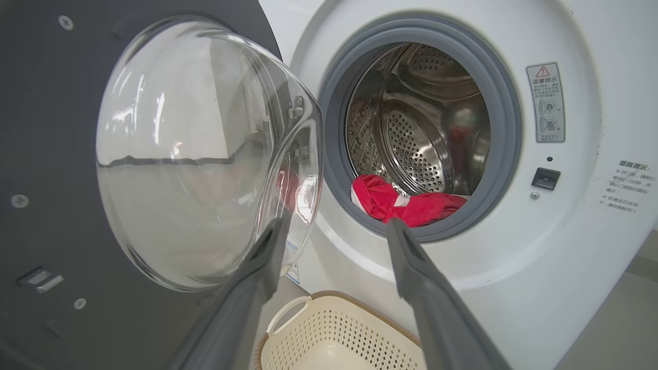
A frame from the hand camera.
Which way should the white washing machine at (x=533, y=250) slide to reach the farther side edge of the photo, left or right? left
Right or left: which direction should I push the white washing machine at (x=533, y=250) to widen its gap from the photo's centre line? right
